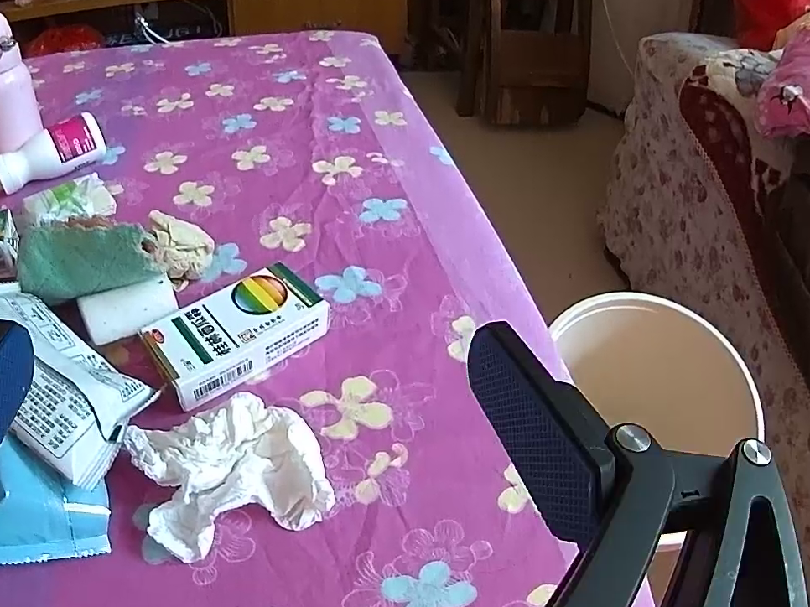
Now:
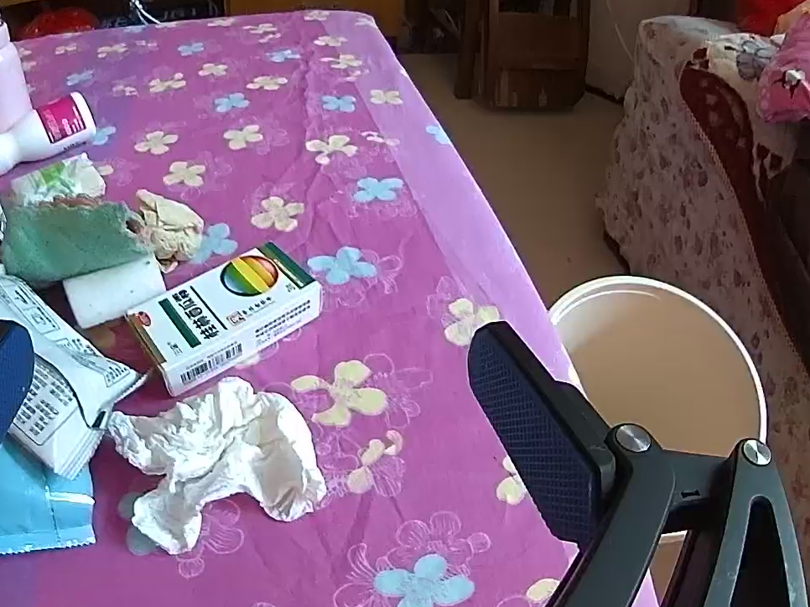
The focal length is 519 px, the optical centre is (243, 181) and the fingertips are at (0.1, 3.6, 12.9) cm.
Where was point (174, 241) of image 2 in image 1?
[186, 261]
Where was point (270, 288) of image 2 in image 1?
[280, 307]
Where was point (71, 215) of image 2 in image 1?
[87, 236]
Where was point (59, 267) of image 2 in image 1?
[74, 285]
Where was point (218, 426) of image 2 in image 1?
[230, 439]
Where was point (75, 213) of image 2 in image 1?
[91, 234]
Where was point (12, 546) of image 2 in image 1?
[29, 555]
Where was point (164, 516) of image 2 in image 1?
[178, 526]
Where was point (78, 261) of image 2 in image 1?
[93, 280]
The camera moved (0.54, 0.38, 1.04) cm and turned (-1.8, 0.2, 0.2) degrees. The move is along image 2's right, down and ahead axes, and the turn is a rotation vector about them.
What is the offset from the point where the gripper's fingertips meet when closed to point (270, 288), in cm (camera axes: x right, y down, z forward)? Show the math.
Same point in image 1: (280, 307)
Lens distortion: small
Corrected for the turn = (280, 307) rotated by (1.8, -0.2, -0.2) degrees = (278, 290)
Shift in x = 278 − 270 = 8 px, too small to triangulate
Depth ≈ 29.2 cm
Right of the camera ≈ 1.5 cm
Down from the camera ≈ 6.2 cm
From the fingertips = (right, down, depth) − fingertips = (1.5, 6.2, 29.2) − (0.1, 3.6, 12.9) = (1.4, 2.6, 16.3) cm
Would the fingertips close on that exact spot? no
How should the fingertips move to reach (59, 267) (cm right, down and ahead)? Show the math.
Same point in image 1: (74, 285)
Lens distortion: too large to triangulate
Depth ≈ 29.1 cm
Right of the camera ≈ -10.9 cm
Down from the camera ≈ 5.1 cm
From the fingertips = (right, down, depth) − fingertips = (-10.9, 5.1, 29.1) − (0.1, 3.6, 12.9) = (-11.0, 1.5, 16.2) cm
Would the fingertips close on that exact spot? no
